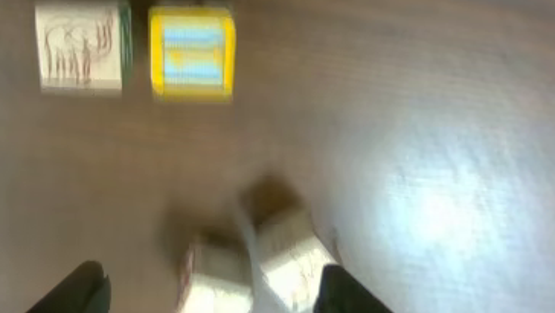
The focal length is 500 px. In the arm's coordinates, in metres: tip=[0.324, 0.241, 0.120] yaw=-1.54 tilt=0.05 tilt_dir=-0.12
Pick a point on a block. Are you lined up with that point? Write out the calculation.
Block: pixel (83, 23)
Where the gripper would land: (208, 98)
Gap right in the picture ~ -0.044 m
Gap up in the picture ~ 0.029 m
Picture right, in the arm's axes = (cos(yaw), sin(yaw)) = (cos(-1.54), sin(-1.54)) = (0.031, -1.000)
Picture up, in the arm's axes = (-sin(yaw), cos(yaw)) = (1.000, 0.031)
Move = gap right * picture right + gap up * picture up = -0.044 * (0.031, -1.000) + 0.029 * (1.000, 0.031) = (0.028, 0.045) m
Target = tip + move = (0.324, 0.241) + (0.028, 0.045) = (0.352, 0.286) m
Length of the move = sqrt(0.028**2 + 0.045**2) = 0.053 m
Lined up (within 0.02 m)? 0.053 >= 0.02, so no
